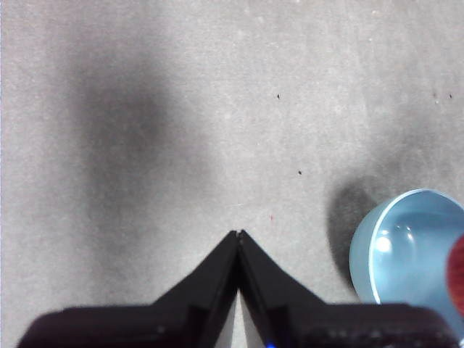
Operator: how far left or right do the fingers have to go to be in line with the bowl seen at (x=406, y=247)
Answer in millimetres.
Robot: 158 millimetres right
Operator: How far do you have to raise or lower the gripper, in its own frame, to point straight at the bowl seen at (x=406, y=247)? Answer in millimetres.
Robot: 103 millimetres down
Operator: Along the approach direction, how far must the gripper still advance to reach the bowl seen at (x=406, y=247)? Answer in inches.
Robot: 6.4 inches
